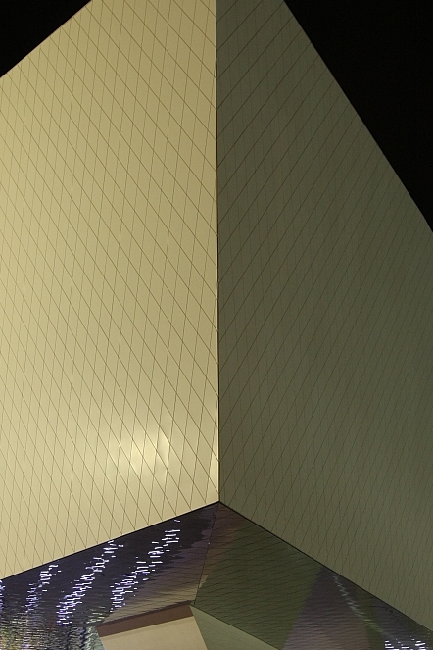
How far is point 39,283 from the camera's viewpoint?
68.7 ft

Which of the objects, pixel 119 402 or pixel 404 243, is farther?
pixel 404 243

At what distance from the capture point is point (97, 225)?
19.5m

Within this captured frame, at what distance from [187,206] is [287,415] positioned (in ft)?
14.9

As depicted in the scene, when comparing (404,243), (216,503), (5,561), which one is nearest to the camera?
(216,503)

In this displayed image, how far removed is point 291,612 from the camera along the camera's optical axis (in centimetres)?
2241

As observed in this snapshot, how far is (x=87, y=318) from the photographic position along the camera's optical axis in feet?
63.6

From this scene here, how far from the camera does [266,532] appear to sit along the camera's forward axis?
58.5 ft

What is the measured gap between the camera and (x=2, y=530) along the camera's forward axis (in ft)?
68.8

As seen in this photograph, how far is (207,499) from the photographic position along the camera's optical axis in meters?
16.4

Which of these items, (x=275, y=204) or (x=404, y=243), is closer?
(x=275, y=204)

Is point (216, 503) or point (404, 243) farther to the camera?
point (404, 243)

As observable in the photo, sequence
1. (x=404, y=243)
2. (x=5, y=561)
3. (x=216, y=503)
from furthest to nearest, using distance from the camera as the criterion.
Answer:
(x=404, y=243) > (x=5, y=561) > (x=216, y=503)

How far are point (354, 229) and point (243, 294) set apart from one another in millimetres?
5799

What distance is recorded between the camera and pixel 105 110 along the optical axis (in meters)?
19.7

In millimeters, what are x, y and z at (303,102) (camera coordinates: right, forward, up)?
(1820, 20682, 4654)

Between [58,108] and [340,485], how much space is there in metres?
10.2

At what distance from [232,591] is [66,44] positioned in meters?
12.4

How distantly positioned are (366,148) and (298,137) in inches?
151

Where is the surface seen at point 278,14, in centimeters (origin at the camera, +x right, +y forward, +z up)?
(126, 2011, 628)

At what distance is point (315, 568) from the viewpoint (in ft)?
65.6

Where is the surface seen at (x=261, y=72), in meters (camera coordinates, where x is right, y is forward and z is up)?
(0.86, 19.14, 4.89)

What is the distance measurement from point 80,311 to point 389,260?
28.4 ft
